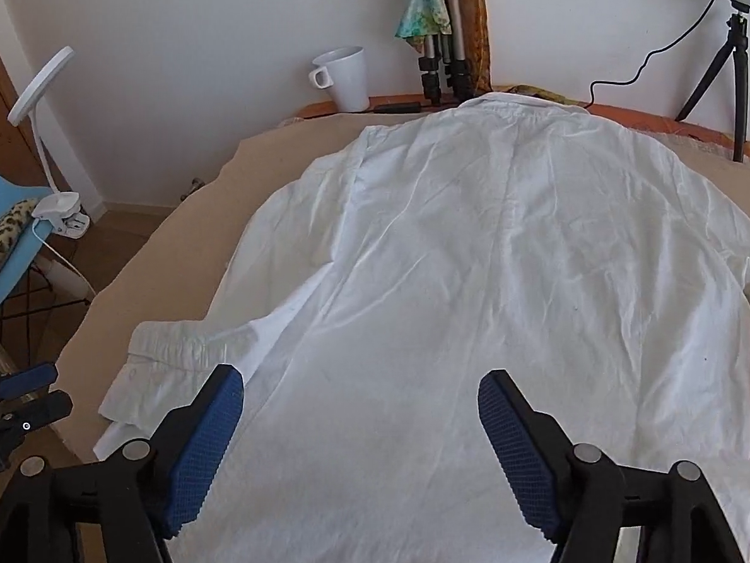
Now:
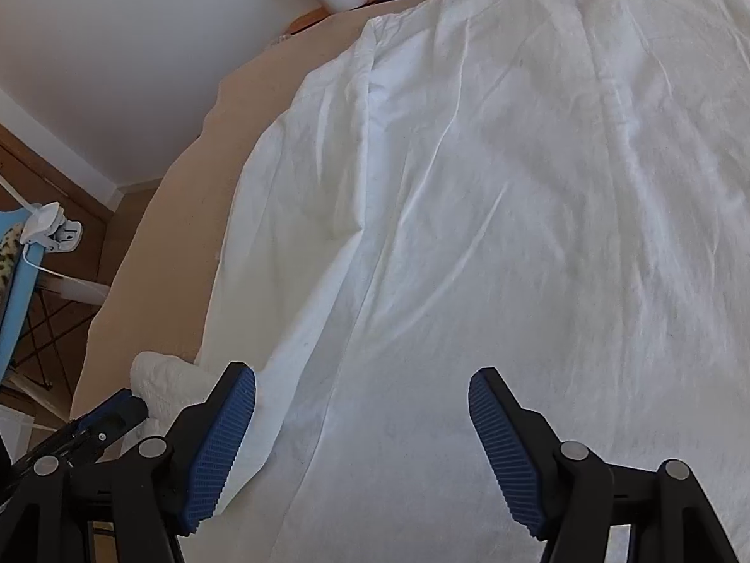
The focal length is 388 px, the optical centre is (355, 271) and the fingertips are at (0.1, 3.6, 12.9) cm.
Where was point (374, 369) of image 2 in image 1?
[323, 341]
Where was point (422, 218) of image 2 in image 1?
[369, 265]
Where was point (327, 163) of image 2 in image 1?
[317, 221]
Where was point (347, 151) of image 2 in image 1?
[332, 217]
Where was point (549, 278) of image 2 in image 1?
[438, 306]
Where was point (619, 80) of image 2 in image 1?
[519, 201]
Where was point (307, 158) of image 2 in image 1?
[304, 215]
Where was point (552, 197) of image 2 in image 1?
[451, 265]
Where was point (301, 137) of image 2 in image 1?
[302, 201]
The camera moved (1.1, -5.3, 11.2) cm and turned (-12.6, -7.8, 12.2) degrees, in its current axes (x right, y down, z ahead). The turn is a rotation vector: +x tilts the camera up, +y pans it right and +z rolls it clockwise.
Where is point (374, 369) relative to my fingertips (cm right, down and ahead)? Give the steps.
In image 1: (323, 341)
Lens distortion: small
Without the rotation = (323, 341) rotated by (12.6, 7.8, -12.2) degrees = (382, 255)
Disparity in y = 255 - 369 = -114 px
Pixels from centre = 255 - 271 = -16 px
Depth = (focal length × move down - pixels from centre × move ahead) / disparity = (388 × (-5.3) - (-16) × 11.2) / (-114) = (-2056.4 - (-179.2)) / (-114) = -1877.2 / (-114) = 16.5 cm
Right of the camera = (x - centre x) × depth / focal length = (374 - 355) × 16.5 / 388 = 0.8 cm
Down from the camera = (y - centre y) × depth / focal length = (369 - 271) × 16.5 / 388 = 4.2 cm
Offset = (right, down, depth) - fingertips = (0.8, 4.2, 16.5) - (0.1, 3.6, 12.9) = (0.7, 0.6, 3.6) cm
Between the fingers? no
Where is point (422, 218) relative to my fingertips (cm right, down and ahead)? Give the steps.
In image 1: (369, 265)
Lens distortion: small
Without the rotation = (369, 265) rotated by (12.6, 7.8, -12.2) degrees = (412, 169)
Disparity in y = 169 - 218 = -49 px
Pixels from centre = 169 - 271 = -102 px
Depth = (focal length × move down - pixels from centre × move ahead) / disparity = (388 × (-5.3) - (-102) × 11.2) / (-49) = (-2056.4 - (-1142.4)) / (-49) = -914 / (-49) = 18.7 cm
Right of the camera = (x - centre x) × depth / focal length = (422 - 355) × 18.7 / 388 = 3.2 cm
Down from the camera = (y - centre y) × depth / focal length = (218 - 271) × 18.7 / 388 = -2.6 cm
Offset = (right, down, depth) - fingertips = (3.2, -2.6, 18.7) - (0.1, 3.6, 12.9) = (3.1, -6.2, 5.8) cm
Between the fingers? no
